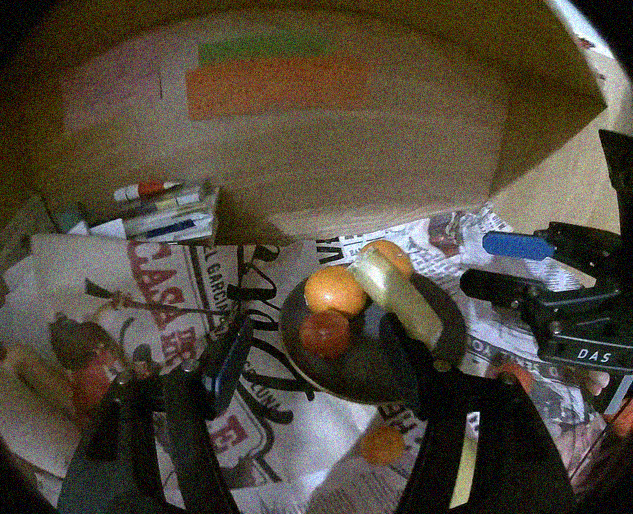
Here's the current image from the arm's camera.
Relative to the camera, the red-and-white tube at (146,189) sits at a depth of 21.6 centimeters.
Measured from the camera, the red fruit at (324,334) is 19.0 centimeters away.
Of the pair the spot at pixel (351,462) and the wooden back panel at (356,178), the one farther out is the wooden back panel at (356,178).
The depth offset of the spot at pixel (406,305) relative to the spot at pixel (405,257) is -5.8 centimeters.
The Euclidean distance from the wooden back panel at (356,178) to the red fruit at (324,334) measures 21.4 centimeters.
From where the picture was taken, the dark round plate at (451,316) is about 23.3 centimeters away.
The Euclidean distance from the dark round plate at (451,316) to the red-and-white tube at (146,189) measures 36.6 centimeters.
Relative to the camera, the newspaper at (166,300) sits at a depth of 18.2 centimeters.
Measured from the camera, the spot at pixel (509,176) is 34.2 centimeters away.
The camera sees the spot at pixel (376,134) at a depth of 28.3 centimeters.
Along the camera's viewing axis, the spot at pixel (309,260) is 32.9 centimeters out.
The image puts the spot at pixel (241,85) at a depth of 20.4 centimeters.
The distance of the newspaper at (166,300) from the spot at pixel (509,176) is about 56.1 centimeters.
